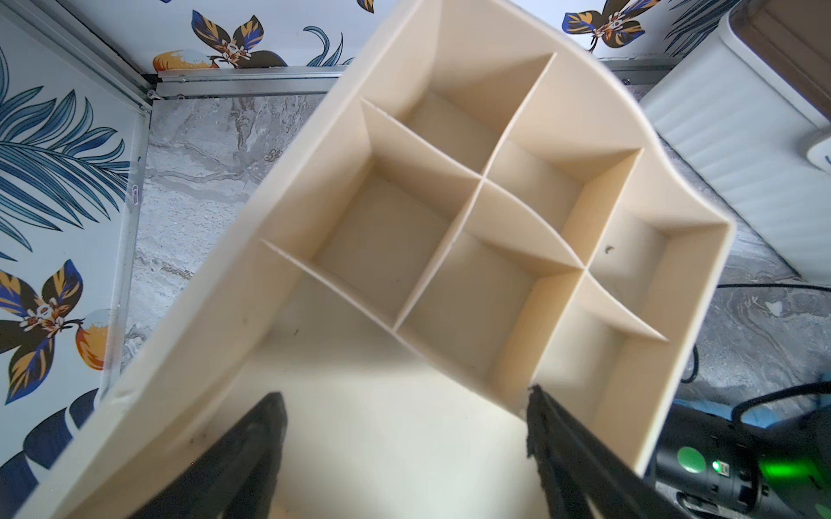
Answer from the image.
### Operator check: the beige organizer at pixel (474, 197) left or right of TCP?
right

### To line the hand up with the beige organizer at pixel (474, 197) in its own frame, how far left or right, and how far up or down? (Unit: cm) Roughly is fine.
2 to the right, then 5 up

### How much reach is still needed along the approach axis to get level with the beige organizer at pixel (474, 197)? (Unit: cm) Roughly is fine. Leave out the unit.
4

